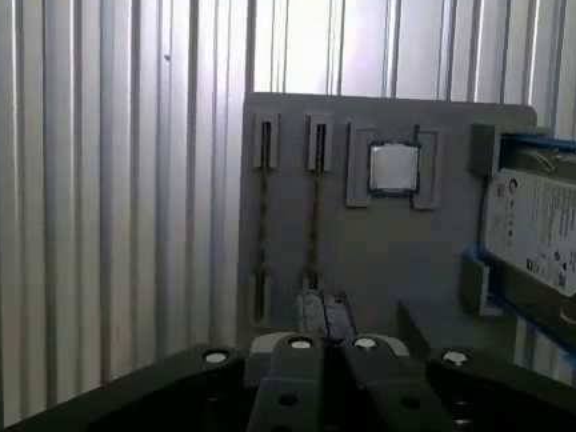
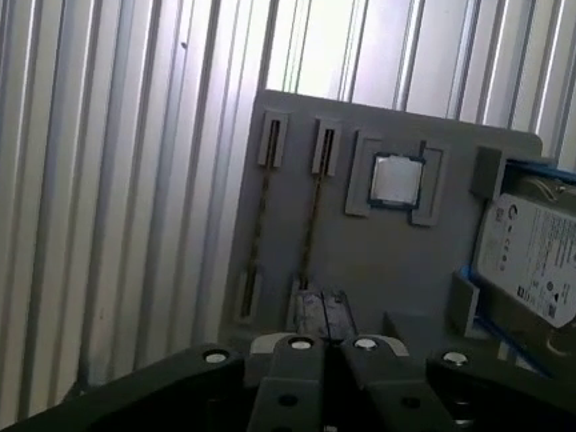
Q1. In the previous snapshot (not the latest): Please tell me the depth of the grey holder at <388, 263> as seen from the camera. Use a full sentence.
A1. From the look of it, the grey holder at <388, 263> is 37.5 centimetres from the camera.

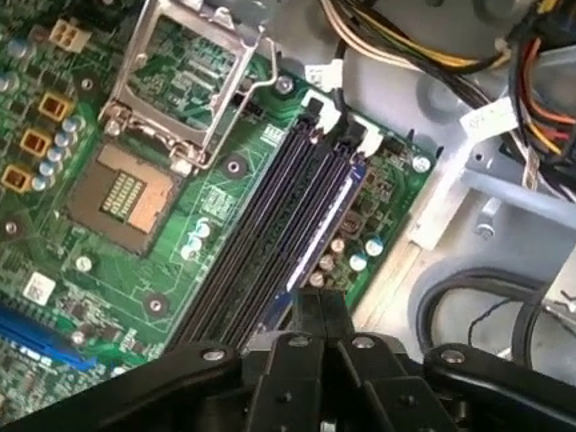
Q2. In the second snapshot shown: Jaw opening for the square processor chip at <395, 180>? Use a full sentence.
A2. The breadth of the square processor chip at <395, 180> is about 3.2 centimetres.

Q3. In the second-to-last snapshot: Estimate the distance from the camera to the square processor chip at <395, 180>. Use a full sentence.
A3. The square processor chip at <395, 180> appears at a camera distance of 35.8 centimetres.

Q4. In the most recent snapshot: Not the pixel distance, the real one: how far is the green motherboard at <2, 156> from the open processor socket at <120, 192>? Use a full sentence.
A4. The green motherboard at <2, 156> and the open processor socket at <120, 192> sit about 5.6 centimetres from each other.

